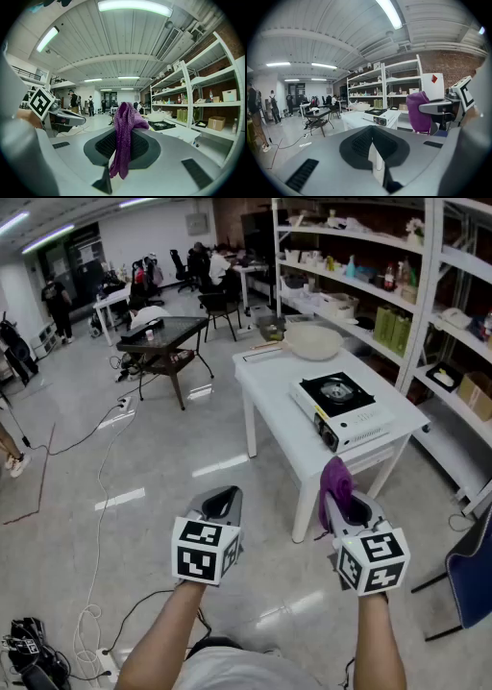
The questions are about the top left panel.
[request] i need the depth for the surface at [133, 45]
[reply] around 1.5m
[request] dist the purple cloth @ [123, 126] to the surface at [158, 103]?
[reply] around 2.5m
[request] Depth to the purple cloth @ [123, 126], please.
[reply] around 0.1m
